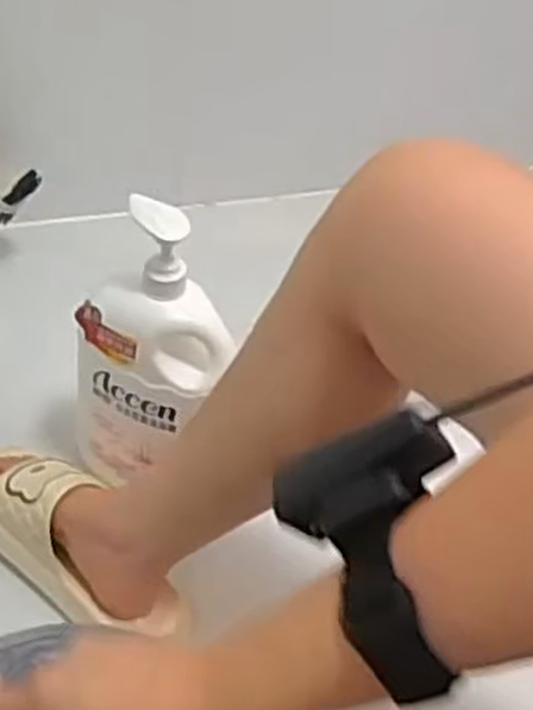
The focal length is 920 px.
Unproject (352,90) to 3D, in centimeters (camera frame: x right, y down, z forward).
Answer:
(12.0, -37.5, 132.1)

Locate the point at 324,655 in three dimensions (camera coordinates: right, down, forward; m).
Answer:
(0.021, 0.111, 0.343)

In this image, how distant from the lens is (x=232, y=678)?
0.355 metres

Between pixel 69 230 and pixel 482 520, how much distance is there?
970 mm

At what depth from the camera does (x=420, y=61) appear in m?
1.289

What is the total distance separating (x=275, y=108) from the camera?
4.417ft

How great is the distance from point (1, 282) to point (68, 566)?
0.484 metres

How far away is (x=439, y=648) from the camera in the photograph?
1.060ft

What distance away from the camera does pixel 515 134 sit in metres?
1.406

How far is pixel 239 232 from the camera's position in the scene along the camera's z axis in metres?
1.305

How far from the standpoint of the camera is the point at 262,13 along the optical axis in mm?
1224

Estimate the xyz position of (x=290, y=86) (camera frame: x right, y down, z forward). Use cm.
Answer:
(3.3, -38.2, 131.2)

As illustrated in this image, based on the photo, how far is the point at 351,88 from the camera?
131.8 cm

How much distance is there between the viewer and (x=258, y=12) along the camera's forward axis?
1.224m
